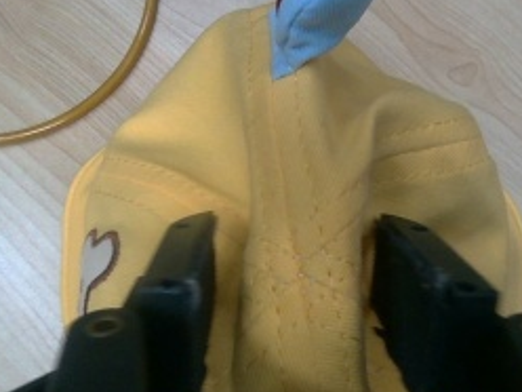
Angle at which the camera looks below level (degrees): 78 deg
